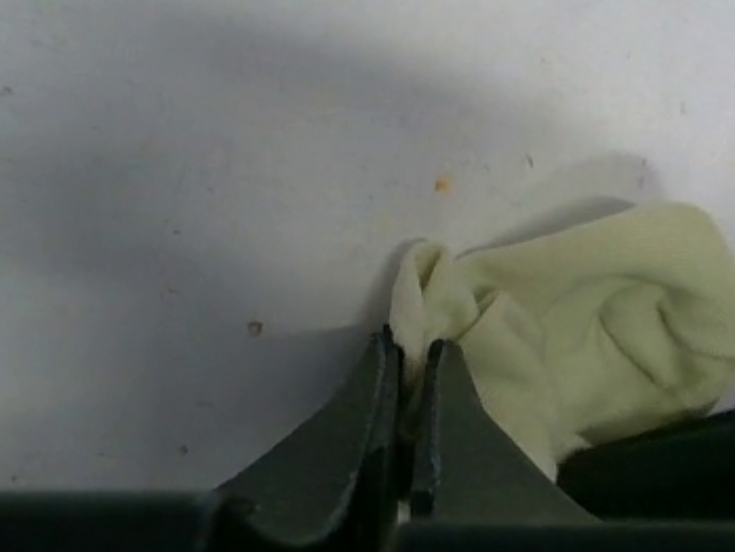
[INFO] the cream sock at 594,327 camera distance: 17.0 cm
[INFO] farther from viewpoint the spot at pixel 323,281 vs the spot at pixel 161,91: the spot at pixel 323,281
[INFO] camera-nearest of the spot at pixel 298,298 and the spot at pixel 182,81: the spot at pixel 182,81
[INFO] range to the spot at pixel 599,479: 16.8 cm
[INFO] sensor-to-spot at pixel 445,152 distance: 15.3 cm
[INFO] the spot at pixel 64,114 depth estimate: 11.7 cm
